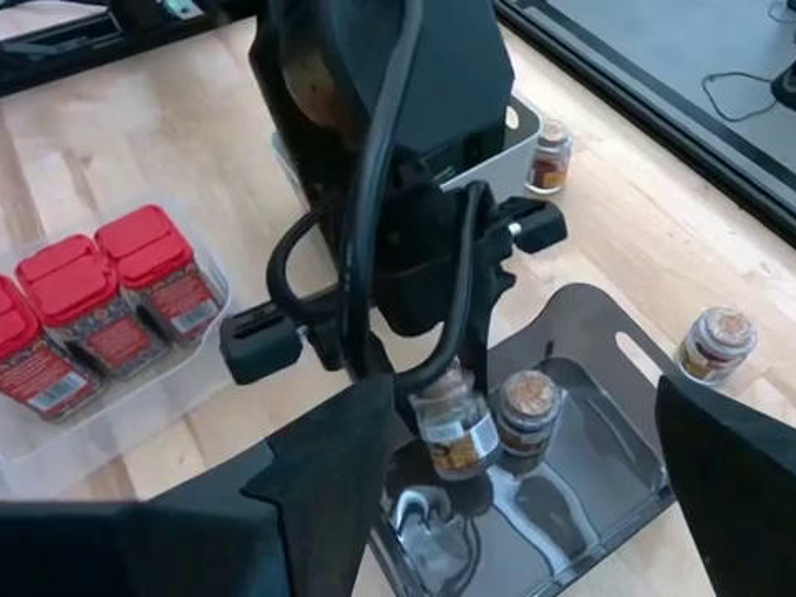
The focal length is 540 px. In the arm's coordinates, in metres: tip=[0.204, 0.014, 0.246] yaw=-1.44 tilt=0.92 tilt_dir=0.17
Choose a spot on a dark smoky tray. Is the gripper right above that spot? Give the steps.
Dark smoky tray: at (498, 536)
Where the gripper would land: (510, 559)
Gap right in the picture ~ -0.006 m
Gap up in the picture ~ 0.013 m
Picture right, in the arm's axes = (cos(yaw), sin(yaw)) = (cos(-1.44), sin(-1.44)) = (0.130, -0.991)
Picture up, in the arm's axes = (-sin(yaw), cos(yaw)) = (0.991, 0.130)
Move = gap right * picture right + gap up * picture up = -0.006 * (0.130, -0.991) + 0.013 * (0.991, 0.130) = (0.012, 0.008) m
New position = tip + move = (0.204, 0.014) + (0.012, 0.008) = (0.216, 0.022) m
Length of the move = sqrt(0.012**2 + 0.008**2) = 0.014 m
Lined up (within 0.02 m)? 0.014 < 0.02, so yes
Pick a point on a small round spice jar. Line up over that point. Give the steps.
Small round spice jar: at (531, 395)
Where the gripper would land: (510, 559)
Gap right in the picture ~ 0.015 m
Gap up in the picture ~ 0.084 m
Picture right, in the arm's axes = (cos(yaw), sin(yaw)) = (cos(-1.44), sin(-1.44)) = (0.130, -0.991)
Picture up, in the arm's axes = (-sin(yaw), cos(yaw)) = (0.991, 0.130)
Move = gap right * picture right + gap up * picture up = 0.015 * (0.130, -0.991) + 0.084 * (0.991, 0.130) = (0.085, -0.004) m
New position = tip + move = (0.204, 0.014) + (0.085, -0.004) = (0.289, 0.010) m
Length of the move = sqrt(0.085**2 + (-0.004)**2) = 0.085 m
Lined up already (within 0.02 m)? 0.085 >= 0.02, so no
